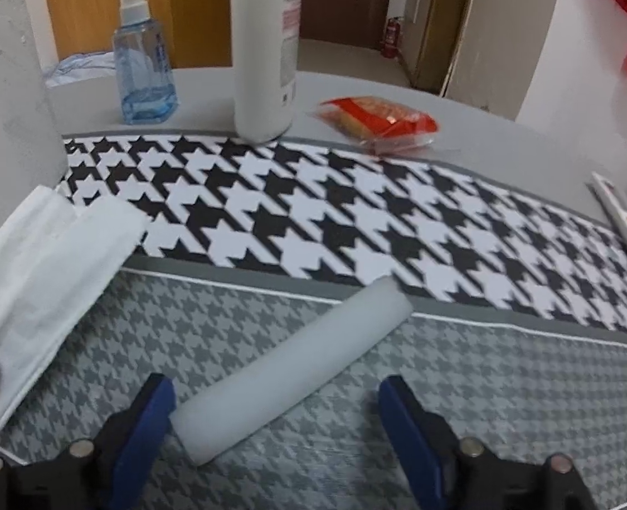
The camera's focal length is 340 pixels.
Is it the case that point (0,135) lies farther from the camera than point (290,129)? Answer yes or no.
no
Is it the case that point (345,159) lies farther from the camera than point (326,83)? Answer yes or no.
no
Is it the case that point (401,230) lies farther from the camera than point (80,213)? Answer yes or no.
yes
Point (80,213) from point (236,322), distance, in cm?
I get 8.5 cm.
